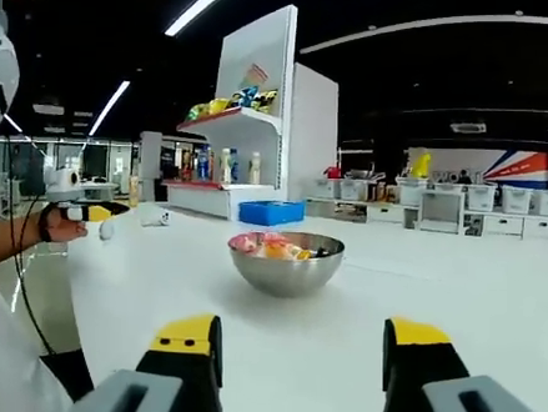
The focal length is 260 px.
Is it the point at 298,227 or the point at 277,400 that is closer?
the point at 277,400

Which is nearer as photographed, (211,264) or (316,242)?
(316,242)

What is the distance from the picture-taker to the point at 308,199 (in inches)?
126.18

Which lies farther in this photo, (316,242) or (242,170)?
(242,170)

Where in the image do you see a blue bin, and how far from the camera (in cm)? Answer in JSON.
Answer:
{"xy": [271, 212], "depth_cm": 112.8}

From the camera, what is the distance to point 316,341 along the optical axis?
0.298 m

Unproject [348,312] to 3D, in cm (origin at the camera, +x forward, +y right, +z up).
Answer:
(37.1, 11.1, -16.7)

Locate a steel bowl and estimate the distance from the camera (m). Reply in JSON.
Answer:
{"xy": [286, 264], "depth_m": 0.360}

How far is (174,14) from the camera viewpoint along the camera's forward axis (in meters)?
2.279

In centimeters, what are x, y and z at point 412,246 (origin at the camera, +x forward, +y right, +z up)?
(77.0, 44.9, -13.8)

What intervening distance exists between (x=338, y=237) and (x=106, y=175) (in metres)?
6.866

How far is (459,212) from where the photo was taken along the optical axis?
1872mm

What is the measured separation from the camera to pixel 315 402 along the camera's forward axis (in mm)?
190

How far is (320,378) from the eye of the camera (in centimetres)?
22.6

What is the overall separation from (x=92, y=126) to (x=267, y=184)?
653.9 cm

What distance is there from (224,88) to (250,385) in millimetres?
1901

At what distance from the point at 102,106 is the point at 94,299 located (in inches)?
253.49

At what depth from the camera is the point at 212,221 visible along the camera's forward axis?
1.186 metres

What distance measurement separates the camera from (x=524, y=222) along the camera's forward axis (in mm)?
1432
